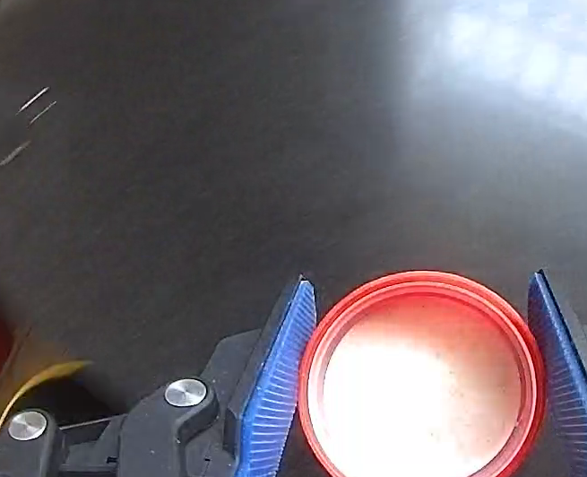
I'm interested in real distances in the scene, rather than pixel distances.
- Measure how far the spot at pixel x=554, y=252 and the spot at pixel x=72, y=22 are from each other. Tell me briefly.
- Just about 276 mm.
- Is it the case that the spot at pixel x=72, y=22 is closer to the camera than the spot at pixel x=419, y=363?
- no
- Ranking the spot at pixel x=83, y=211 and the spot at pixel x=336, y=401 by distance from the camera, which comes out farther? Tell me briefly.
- The spot at pixel x=83, y=211, I'd say.
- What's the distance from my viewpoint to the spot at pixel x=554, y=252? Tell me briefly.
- Close to 194 mm.
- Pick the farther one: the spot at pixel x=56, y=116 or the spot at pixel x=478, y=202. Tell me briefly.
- The spot at pixel x=56, y=116, by depth.
